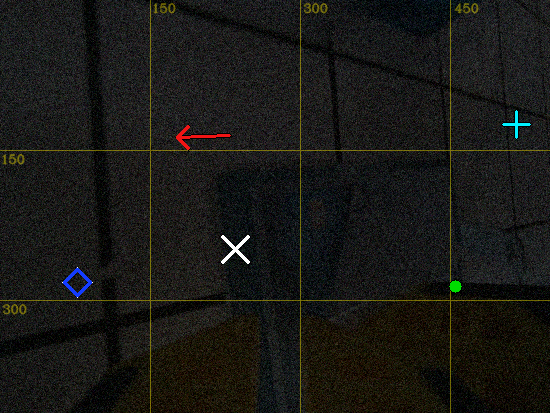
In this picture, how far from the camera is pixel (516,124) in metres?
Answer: 0.284
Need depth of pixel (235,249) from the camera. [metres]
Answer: 0.117
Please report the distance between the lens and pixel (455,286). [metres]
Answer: 0.113
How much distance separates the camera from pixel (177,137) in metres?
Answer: 0.111
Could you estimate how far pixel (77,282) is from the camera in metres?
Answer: 0.092
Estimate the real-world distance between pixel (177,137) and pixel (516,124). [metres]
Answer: 0.297
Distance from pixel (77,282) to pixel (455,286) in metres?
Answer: 0.117
